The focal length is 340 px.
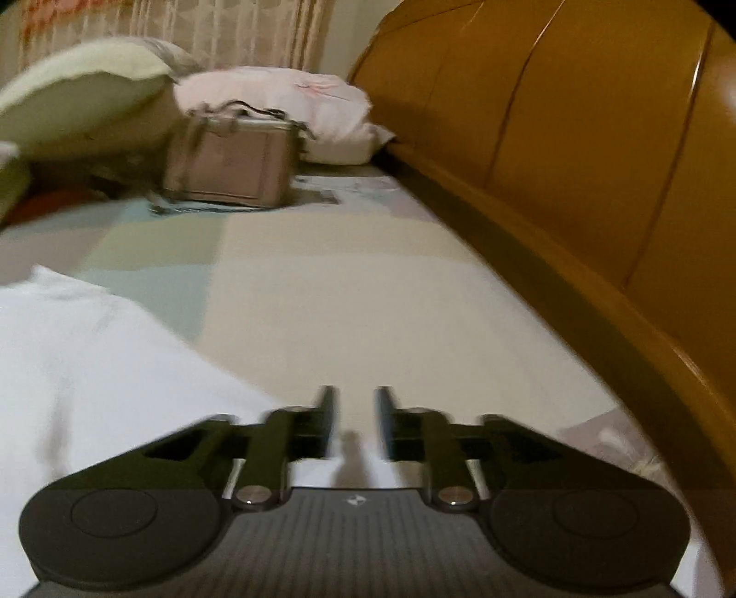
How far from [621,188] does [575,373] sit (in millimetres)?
178

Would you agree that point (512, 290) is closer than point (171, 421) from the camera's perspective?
No

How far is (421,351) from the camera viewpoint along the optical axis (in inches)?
10.22

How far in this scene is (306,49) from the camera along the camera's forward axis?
5.526 feet

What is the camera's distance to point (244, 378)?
21.2 cm

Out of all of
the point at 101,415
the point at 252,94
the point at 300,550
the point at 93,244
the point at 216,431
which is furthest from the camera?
the point at 252,94

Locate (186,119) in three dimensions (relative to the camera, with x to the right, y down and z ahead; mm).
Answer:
(-257, -298, 415)

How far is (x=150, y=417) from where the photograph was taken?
17.0 centimetres

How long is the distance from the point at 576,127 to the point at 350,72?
1.244 metres

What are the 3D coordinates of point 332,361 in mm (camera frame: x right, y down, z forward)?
(-15, 32, 239)

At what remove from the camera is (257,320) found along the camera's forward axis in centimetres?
26.4

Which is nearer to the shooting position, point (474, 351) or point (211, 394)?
point (211, 394)

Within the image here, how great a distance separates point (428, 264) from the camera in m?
0.379

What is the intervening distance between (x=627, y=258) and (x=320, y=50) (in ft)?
7.626

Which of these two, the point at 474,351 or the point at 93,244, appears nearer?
the point at 474,351

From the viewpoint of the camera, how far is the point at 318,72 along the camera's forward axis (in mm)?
1863

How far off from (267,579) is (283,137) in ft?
1.563

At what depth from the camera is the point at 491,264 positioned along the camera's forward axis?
40.2 centimetres

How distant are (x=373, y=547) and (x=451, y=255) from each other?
40.0 cm

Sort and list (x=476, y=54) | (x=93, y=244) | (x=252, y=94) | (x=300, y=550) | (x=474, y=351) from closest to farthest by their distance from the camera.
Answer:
1. (x=300, y=550)
2. (x=474, y=351)
3. (x=93, y=244)
4. (x=476, y=54)
5. (x=252, y=94)

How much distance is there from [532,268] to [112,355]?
39.7 centimetres

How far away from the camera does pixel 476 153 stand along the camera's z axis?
445mm

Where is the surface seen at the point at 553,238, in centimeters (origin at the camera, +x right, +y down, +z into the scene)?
(20.5, -7.9, 30.5)
